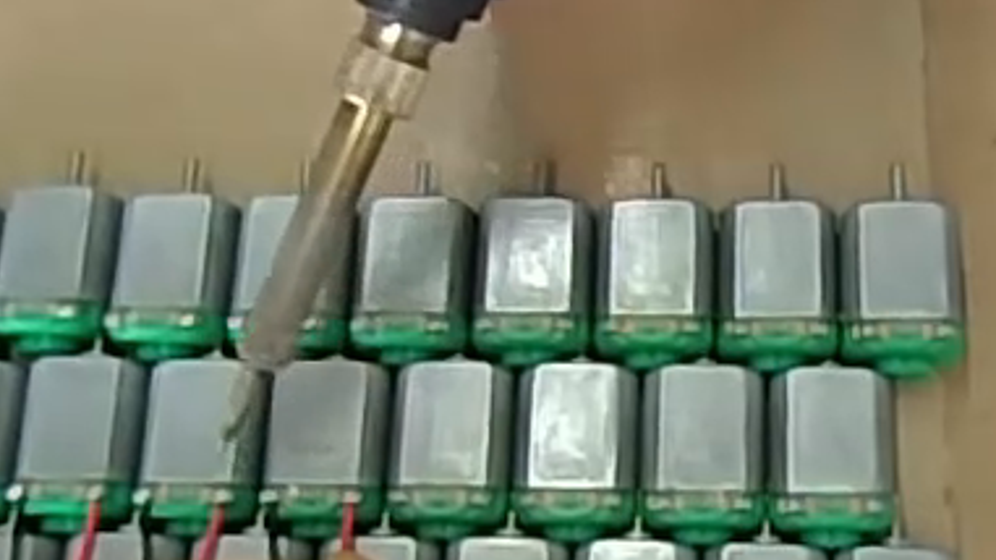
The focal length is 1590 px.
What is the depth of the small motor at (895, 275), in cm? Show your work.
Endpoints: (899, 191), (905, 380)
Actual span ~ 3.0 cm
Apparent span = sqrt((905 - 899)**2 + (380 - 191)**2) = 189 px
Depth = focal length * actual span / apparent span = 1590 * 3.0 / 189 = 25.2 cm
